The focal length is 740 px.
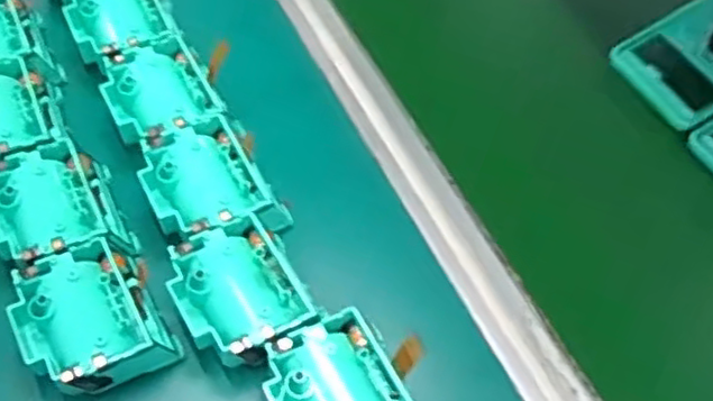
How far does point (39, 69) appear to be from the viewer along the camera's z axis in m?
0.487

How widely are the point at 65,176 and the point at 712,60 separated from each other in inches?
17.97

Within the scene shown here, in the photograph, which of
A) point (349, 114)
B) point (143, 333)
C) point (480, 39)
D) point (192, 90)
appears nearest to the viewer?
point (143, 333)

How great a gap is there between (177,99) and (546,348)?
0.268 m

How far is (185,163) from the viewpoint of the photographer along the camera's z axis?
443 mm

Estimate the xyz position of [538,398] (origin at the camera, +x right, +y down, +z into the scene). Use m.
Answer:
(0.098, 0.110, 0.429)

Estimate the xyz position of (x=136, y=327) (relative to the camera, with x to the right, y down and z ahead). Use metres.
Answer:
(-0.117, 0.067, 0.381)

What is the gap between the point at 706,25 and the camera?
0.603 meters

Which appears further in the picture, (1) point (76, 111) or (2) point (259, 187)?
(1) point (76, 111)

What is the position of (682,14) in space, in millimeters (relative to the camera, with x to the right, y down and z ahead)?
(230, -133, 603)

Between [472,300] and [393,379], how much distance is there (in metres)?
0.091

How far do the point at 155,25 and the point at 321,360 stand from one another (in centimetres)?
26.5

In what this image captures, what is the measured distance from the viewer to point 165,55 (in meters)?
0.491

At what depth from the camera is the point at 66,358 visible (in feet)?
1.202

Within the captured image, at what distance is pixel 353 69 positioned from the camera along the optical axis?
55.6 cm

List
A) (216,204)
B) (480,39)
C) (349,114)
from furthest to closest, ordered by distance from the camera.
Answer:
(480,39)
(349,114)
(216,204)

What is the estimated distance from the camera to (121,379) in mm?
389

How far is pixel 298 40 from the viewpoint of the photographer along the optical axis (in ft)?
1.854

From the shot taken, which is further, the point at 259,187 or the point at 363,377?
the point at 259,187

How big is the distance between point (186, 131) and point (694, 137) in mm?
346

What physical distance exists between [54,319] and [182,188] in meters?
0.109

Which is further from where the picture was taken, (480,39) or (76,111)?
(480,39)

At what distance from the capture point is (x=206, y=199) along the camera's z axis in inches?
16.92
